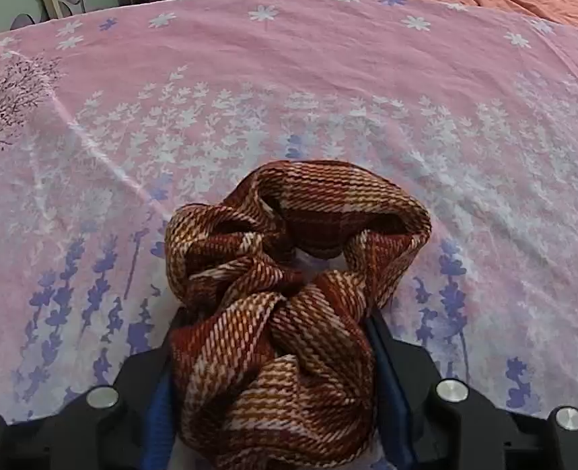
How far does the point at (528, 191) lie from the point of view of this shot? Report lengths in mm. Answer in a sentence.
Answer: The camera is 167 millimeters from the point at (528, 191).
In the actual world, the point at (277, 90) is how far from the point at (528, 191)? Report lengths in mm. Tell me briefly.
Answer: Just about 138 millimeters.
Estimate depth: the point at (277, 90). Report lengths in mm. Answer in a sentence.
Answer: I'd estimate 214 millimeters.
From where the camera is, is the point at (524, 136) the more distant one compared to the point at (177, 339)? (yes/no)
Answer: Yes.
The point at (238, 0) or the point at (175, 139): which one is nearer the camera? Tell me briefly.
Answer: The point at (175, 139).
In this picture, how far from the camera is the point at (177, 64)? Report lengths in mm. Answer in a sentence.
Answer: The depth is 237 millimeters.
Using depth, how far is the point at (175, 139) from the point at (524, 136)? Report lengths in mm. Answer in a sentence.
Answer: I get 180 millimeters.
